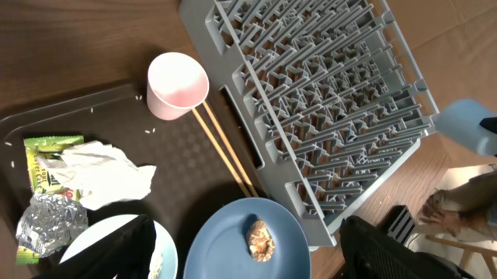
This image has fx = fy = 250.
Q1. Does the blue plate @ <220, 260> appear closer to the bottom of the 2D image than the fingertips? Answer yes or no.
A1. Yes

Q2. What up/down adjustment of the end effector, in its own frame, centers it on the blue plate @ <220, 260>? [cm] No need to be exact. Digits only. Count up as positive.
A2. -25

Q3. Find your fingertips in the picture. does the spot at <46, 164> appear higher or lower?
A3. Higher

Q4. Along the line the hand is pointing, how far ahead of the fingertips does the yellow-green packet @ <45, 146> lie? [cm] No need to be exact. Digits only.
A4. 18

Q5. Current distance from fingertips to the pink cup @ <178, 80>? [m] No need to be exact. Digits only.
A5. 0.31

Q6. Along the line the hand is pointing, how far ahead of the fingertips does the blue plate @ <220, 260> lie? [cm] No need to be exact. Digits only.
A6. 18

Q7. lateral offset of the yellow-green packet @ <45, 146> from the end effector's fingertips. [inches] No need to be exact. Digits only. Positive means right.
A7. -9

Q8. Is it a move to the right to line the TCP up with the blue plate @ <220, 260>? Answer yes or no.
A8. No

